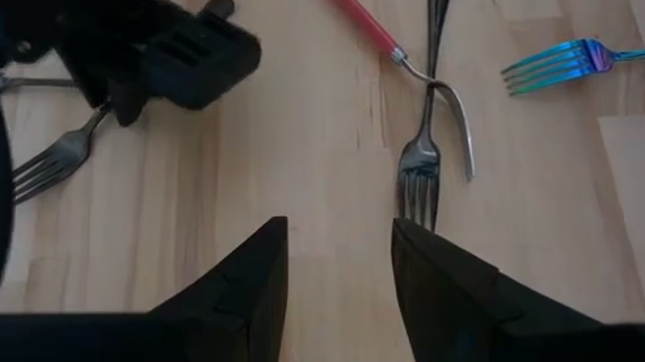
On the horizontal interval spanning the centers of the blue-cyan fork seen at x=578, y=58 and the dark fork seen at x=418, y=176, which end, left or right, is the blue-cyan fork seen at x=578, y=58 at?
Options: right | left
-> right
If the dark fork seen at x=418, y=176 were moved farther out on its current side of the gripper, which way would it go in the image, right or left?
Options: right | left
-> right
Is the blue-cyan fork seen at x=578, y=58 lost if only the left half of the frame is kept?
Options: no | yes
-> yes
